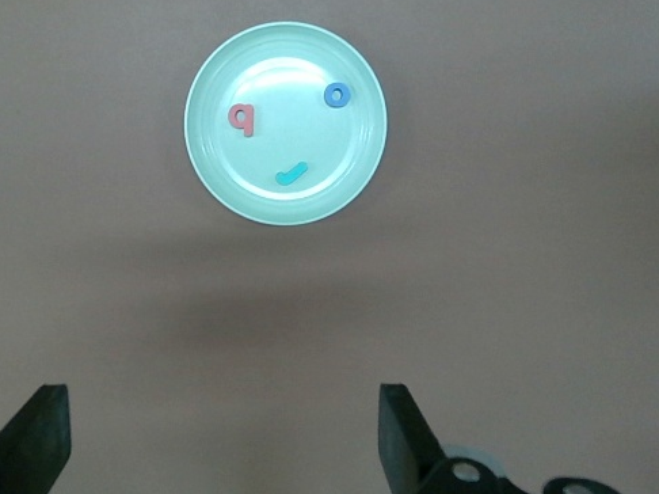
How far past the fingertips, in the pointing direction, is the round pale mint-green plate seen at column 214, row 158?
Around 37.6 cm
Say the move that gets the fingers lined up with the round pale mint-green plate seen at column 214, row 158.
3.5 cm to the left, 6.9 cm up
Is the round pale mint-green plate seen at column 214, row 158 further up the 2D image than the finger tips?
Yes
